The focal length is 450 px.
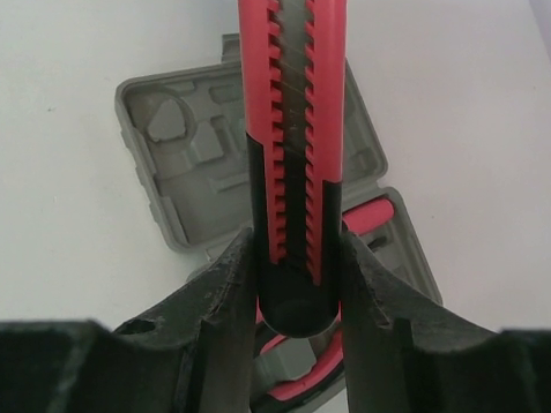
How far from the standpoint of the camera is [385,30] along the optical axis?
457mm

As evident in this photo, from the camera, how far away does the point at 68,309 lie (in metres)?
0.276

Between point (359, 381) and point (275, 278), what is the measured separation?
1.84 inches

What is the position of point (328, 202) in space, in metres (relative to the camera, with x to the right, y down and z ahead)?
(0.014, -0.001, 0.117)

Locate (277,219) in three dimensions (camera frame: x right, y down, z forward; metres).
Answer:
(0.001, 0.003, 0.122)

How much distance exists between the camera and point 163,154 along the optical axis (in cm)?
31.5

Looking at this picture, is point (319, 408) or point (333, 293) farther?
point (319, 408)

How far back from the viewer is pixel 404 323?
0.243ft

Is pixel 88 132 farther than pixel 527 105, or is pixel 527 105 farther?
pixel 527 105

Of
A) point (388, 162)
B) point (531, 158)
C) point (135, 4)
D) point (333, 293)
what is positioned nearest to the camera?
point (333, 293)

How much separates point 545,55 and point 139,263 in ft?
2.042

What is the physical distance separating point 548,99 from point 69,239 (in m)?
0.609

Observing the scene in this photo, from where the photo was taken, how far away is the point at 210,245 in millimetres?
301

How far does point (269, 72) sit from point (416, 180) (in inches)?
14.19

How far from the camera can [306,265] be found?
0.421ft

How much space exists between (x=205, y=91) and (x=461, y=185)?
0.287 metres

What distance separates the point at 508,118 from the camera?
533mm

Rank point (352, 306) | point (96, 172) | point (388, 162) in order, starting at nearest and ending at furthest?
point (352, 306), point (96, 172), point (388, 162)

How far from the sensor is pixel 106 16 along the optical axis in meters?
0.321

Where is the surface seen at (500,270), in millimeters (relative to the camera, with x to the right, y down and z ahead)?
(240, 68, 466)

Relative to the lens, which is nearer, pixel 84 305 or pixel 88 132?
pixel 84 305

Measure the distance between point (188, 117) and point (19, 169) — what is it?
4.39 inches

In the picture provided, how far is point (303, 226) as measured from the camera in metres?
0.123
